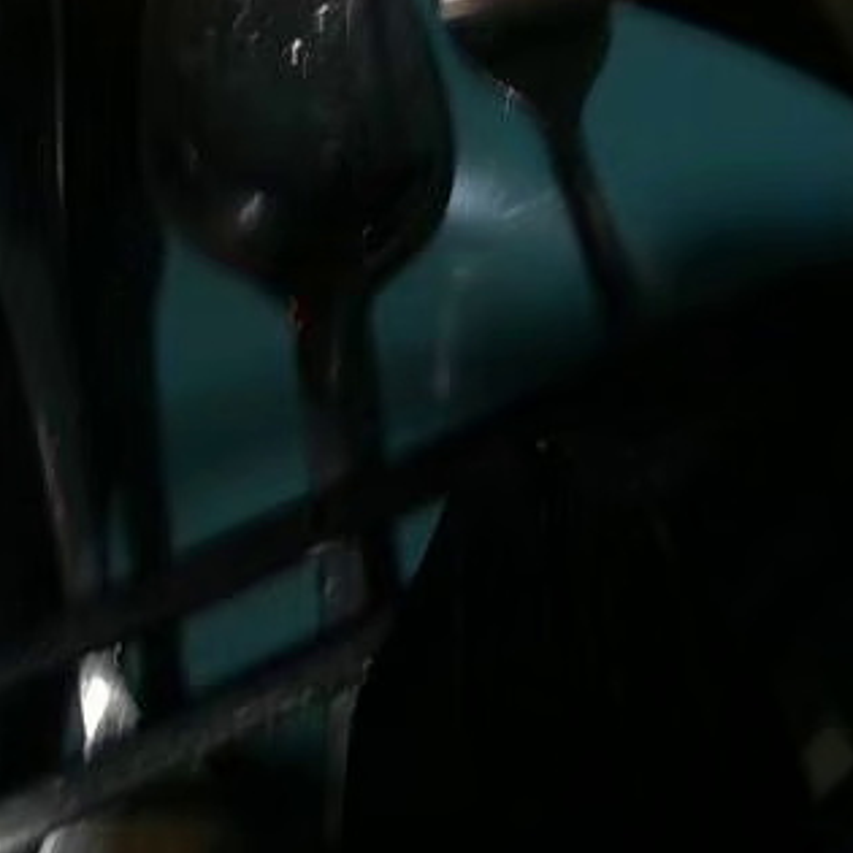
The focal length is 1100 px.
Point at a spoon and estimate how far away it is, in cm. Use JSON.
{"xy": [293, 96], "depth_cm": 13.8}
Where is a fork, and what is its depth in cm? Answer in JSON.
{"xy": [532, 12], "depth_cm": 15.0}
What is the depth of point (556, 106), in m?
0.149
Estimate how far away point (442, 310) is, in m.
0.148
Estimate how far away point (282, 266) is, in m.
0.136
